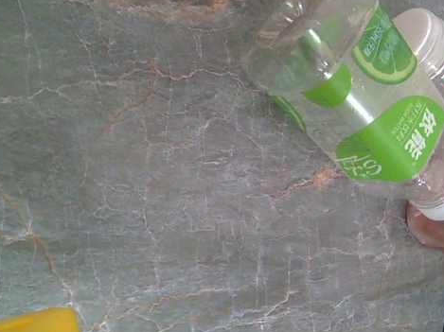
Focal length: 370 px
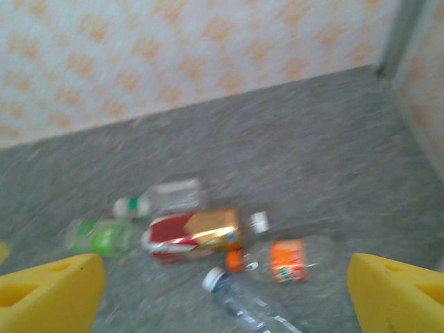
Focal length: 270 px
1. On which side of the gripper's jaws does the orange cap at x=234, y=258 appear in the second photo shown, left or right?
right
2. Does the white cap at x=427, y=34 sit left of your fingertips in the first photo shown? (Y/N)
N.
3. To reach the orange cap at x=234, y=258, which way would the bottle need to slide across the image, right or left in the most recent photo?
left
